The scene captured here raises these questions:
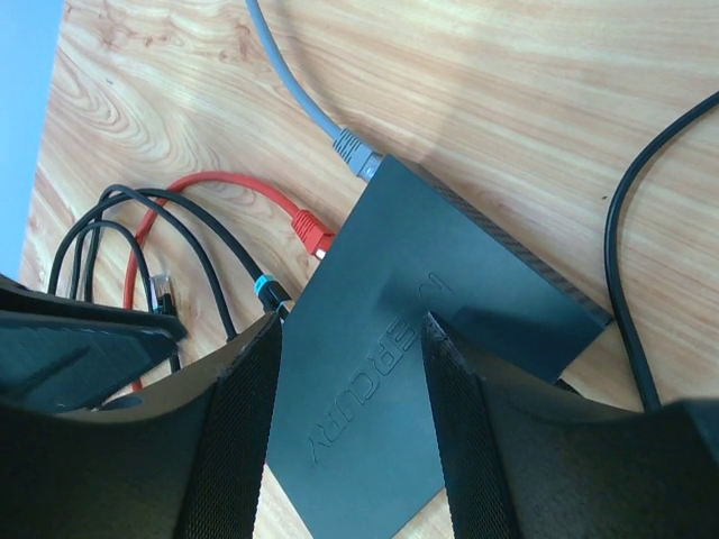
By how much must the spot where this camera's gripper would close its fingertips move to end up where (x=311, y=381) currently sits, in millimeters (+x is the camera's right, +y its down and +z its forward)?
(-18, 30, 45)

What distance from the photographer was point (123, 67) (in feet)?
1.137

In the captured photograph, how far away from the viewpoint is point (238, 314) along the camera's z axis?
265 millimetres

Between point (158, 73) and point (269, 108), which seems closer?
point (269, 108)

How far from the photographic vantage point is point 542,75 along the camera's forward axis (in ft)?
0.517

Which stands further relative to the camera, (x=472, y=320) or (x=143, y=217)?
(x=143, y=217)

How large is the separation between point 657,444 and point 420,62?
181mm

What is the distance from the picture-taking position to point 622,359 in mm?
144

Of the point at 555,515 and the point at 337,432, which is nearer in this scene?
the point at 555,515

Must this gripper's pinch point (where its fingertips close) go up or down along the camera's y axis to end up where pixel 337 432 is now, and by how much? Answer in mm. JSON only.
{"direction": "down", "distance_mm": 50}

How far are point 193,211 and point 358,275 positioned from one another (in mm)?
146

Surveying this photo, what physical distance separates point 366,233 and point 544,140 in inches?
2.90

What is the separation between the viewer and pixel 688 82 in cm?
13.2

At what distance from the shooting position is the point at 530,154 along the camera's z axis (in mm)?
161

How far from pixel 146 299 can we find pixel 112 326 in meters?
0.142

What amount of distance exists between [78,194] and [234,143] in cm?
23.3

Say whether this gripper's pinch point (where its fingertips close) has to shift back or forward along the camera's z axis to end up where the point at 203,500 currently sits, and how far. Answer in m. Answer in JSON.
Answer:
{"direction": "back", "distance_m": 0.075}

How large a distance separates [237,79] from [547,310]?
223 mm

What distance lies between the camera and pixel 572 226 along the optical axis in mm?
153

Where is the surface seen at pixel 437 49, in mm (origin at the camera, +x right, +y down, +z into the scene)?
(35, -92, 182)

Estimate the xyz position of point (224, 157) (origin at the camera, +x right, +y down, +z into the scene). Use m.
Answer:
(-0.081, -0.069, 0.271)

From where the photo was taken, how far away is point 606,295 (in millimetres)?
147

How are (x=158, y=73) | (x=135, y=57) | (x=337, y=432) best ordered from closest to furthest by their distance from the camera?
(x=337, y=432) → (x=158, y=73) → (x=135, y=57)

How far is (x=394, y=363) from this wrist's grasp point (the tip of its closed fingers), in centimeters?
2.9

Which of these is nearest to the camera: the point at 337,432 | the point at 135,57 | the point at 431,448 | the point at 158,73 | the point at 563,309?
the point at 563,309

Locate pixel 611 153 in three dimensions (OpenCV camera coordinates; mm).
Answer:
(86, -38, 145)

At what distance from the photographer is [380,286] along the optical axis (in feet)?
0.557
